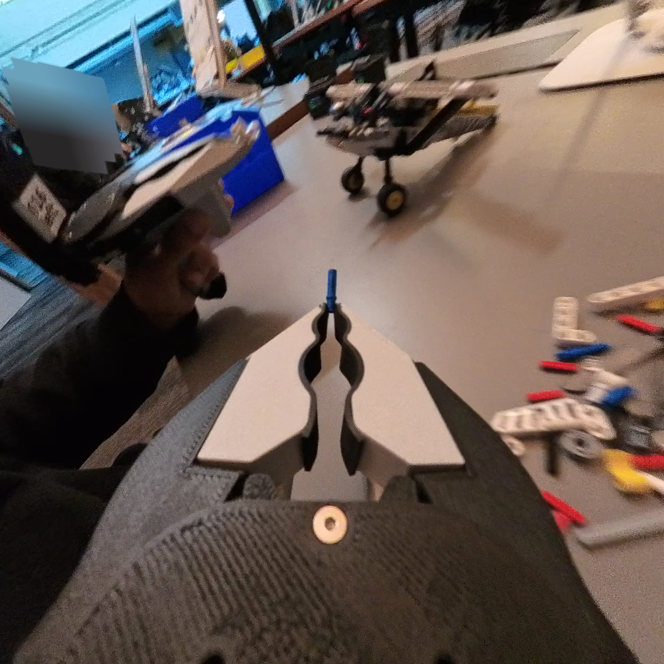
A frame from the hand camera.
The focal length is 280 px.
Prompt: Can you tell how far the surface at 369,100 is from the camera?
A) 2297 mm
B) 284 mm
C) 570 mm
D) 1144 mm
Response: B

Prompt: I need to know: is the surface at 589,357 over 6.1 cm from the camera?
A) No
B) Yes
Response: B

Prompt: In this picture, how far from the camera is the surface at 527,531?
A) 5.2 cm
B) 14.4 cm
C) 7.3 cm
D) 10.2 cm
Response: A

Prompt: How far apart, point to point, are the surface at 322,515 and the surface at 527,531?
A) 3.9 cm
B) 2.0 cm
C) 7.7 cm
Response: A

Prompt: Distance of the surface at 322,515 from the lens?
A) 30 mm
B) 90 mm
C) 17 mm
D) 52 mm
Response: D

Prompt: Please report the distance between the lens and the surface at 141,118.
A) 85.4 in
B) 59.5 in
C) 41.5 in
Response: A

